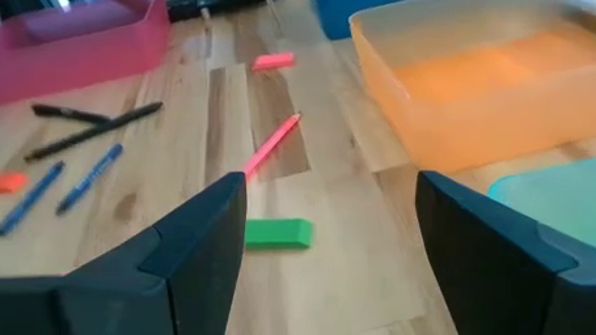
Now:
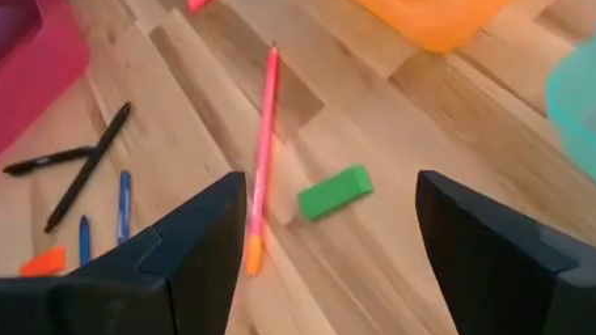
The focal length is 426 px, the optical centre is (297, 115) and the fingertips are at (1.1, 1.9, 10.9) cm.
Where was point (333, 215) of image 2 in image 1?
[262, 252]
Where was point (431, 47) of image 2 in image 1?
[421, 163]
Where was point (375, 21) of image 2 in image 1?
[389, 132]
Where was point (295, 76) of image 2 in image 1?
[300, 140]
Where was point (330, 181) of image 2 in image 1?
[277, 221]
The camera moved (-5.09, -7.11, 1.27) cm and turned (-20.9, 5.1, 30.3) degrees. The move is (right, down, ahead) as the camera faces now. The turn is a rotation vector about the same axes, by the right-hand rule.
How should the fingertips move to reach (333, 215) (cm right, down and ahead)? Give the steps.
In image 1: (262, 252)
Lens distortion: small
With the camera's turn undone = (262, 252) rotated by (20.9, -5.1, -30.3) degrees = (259, 108)
Parallax in y = 108 - 215 = -107 px
Pixels from centre = 108 - 115 = -7 px
Depth = (focal length × move down - pixels from centre × move ahead) / parallax = (426 × (-7.11) - (-7) × 1.27) / (-107) = (-3028.86 - (-8.89)) / (-107) = -3019.97 / (-107) = 28.2 cm
Right of the camera = (x - centre x) × depth / focal length = (333 - 297) × 28.2 / 426 = 2.4 cm
Down from the camera = (y - centre y) × depth / focal length = (215 - 115) × 28.2 / 426 = 6.6 cm
Offset = (right, down, depth) - fingertips = (2.4, 6.6, 28.2) - (1.1, 1.9, 10.9) = (1.3, 4.7, 17.3) cm
Would closing now pinch that exact spot? no
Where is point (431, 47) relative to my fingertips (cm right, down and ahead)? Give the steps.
In image 1: (421, 163)
Lens distortion: small
With the camera's turn undone = (421, 163) rotated by (20.9, -5.1, -30.3) degrees = (353, -50)
Parallax in y = -50 - 47 = -97 px
Pixels from centre = -50 - 115 = -165 px
Depth = (focal length × move down - pixels from centre × move ahead) / parallax = (426 × (-7.11) - (-165) × 1.27) / (-97) = (-3028.86 - (-209.55)) / (-97) = -2819.31 / (-97) = 29.1 cm
Right of the camera = (x - centre x) × depth / focal length = (431 - 297) × 29.1 / 426 = 9.2 cm
Down from the camera = (y - centre y) × depth / focal length = (47 - 115) × 29.1 / 426 = -4.6 cm
Offset = (right, down, depth) - fingertips = (9.2, -4.6, 29.1) - (1.1, 1.9, 10.9) = (8.1, -6.5, 18.2) cm
Would closing now pinch that exact spot? no
